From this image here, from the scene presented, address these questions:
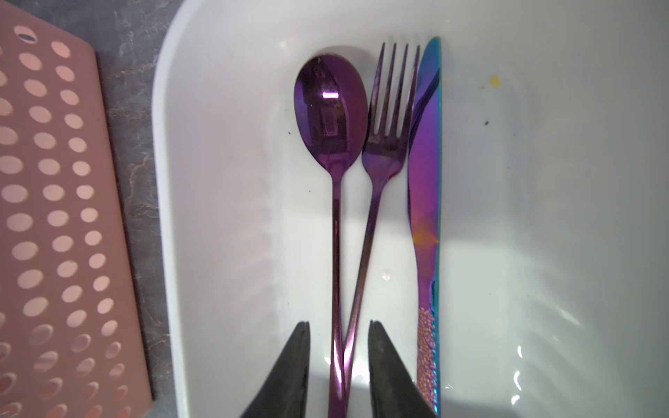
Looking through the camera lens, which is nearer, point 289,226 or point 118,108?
point 289,226

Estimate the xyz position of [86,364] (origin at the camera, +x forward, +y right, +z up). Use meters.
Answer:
(0.148, -0.159, -0.097)

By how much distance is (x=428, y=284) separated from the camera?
12.3 cm

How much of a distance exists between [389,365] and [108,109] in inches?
9.65

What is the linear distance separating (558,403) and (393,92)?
0.17 m

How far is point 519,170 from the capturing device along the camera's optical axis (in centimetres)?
11.3

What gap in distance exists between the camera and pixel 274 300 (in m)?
0.15

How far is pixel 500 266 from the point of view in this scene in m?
0.12

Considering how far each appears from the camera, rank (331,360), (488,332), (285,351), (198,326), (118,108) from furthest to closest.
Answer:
(118,108), (331,360), (488,332), (198,326), (285,351)

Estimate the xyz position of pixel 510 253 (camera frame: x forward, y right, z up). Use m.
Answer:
(0.117, 0.086, -0.025)

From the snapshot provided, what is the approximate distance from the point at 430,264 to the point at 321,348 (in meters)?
0.09

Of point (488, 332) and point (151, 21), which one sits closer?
point (488, 332)

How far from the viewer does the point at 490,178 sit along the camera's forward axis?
11.6 cm

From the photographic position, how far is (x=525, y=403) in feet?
0.39

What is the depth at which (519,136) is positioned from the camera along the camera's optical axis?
11.3 centimetres

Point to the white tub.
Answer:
(217, 181)

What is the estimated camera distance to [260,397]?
0.198ft

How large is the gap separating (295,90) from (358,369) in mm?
151
